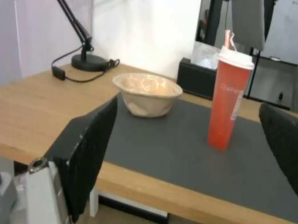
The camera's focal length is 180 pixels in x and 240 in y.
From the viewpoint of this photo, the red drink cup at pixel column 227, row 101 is 441 millimetres away.
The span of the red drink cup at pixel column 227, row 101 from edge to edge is 68 millimetres.
